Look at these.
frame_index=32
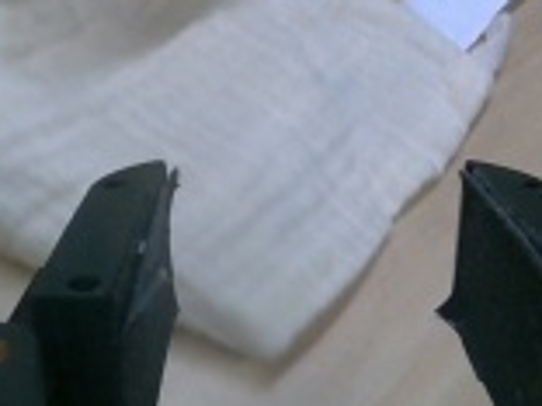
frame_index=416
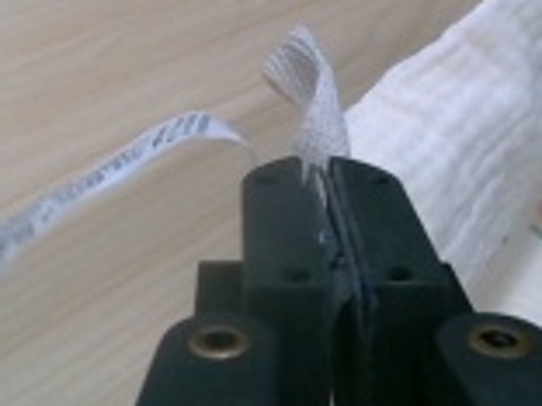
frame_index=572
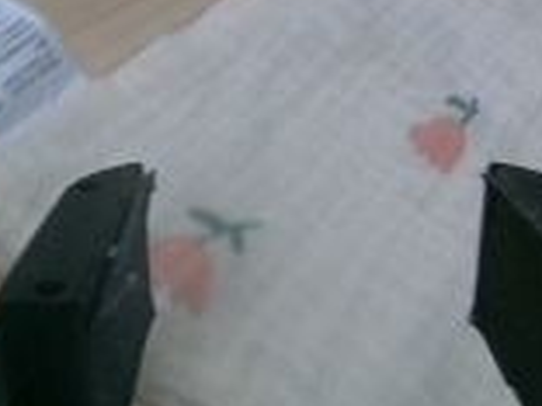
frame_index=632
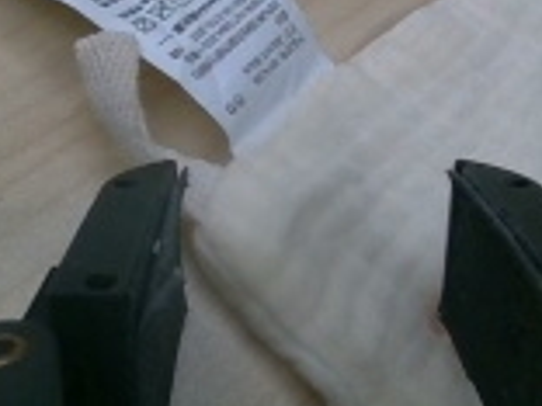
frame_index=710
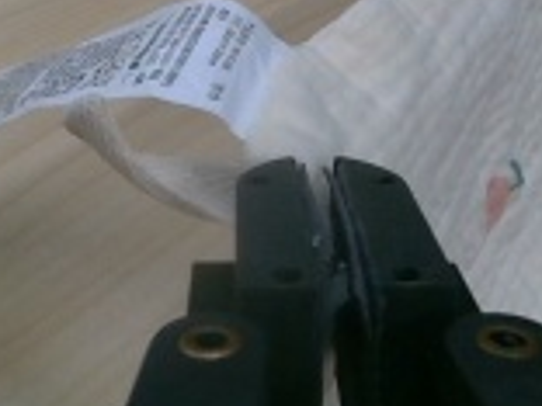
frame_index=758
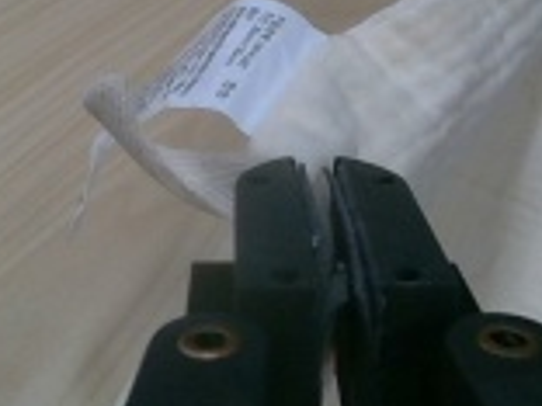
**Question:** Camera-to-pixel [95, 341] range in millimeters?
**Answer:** 209 mm

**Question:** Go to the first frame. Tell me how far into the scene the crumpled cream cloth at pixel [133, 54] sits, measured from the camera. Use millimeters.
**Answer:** 225 mm

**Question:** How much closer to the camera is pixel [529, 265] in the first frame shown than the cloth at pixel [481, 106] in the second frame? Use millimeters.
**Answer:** 103 mm

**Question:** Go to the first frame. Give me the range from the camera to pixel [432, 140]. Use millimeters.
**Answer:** 224 mm

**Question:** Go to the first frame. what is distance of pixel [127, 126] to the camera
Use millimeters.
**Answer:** 209 mm

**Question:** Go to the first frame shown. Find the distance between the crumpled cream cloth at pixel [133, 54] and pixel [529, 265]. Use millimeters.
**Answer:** 166 mm

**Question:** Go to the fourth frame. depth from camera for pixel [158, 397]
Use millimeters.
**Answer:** 79 mm

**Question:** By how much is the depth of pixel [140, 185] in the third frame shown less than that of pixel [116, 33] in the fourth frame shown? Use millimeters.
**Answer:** 28 mm

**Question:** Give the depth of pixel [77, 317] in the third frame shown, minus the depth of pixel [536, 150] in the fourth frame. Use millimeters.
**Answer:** -66 mm

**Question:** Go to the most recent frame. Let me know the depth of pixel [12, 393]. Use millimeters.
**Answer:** 197 mm

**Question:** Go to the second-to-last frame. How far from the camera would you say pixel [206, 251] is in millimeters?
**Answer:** 196 mm

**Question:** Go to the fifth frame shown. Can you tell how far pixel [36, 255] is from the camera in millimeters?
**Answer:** 183 mm

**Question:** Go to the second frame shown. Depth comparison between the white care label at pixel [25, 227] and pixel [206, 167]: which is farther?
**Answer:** Pixel [206, 167]

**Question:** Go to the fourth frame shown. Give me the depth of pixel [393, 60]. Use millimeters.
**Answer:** 141 mm

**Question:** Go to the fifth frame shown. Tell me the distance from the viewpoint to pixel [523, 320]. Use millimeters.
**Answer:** 75 mm

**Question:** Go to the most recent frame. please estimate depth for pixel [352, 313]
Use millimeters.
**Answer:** 85 mm

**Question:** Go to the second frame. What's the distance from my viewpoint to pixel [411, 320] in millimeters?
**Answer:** 78 mm

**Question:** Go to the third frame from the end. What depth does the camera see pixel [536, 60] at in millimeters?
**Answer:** 149 mm

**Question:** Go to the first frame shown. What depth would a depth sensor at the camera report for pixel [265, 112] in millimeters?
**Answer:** 220 mm

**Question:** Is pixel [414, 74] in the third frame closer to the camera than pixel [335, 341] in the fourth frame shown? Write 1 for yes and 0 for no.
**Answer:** 0

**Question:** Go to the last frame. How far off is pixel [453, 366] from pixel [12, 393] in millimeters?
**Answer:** 157 mm

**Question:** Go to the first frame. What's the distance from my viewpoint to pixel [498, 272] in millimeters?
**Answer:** 93 mm

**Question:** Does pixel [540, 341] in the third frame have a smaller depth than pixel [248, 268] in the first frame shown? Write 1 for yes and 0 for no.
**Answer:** 1

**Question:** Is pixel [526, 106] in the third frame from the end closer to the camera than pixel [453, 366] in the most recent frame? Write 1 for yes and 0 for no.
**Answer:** 0

